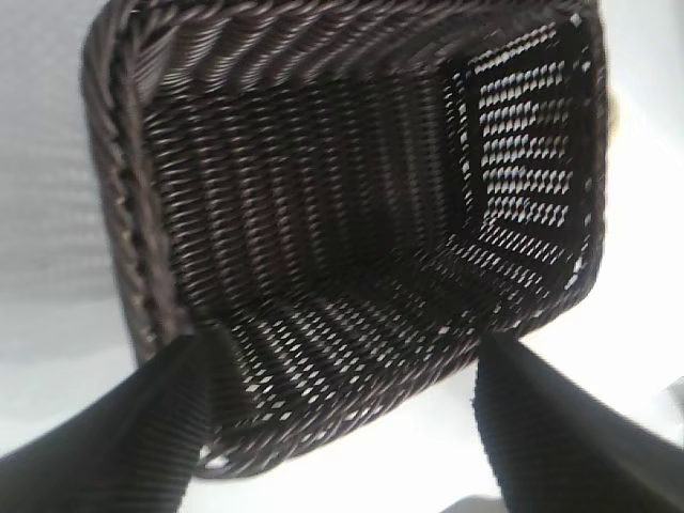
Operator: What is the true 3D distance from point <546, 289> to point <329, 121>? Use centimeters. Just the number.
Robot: 16.6
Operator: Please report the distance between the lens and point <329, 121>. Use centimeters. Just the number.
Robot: 32.5
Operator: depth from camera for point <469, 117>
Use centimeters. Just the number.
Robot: 38.2
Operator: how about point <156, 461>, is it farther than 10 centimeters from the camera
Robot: No
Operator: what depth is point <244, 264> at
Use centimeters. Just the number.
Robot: 30.4
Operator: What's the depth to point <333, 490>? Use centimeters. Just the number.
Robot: 37.0
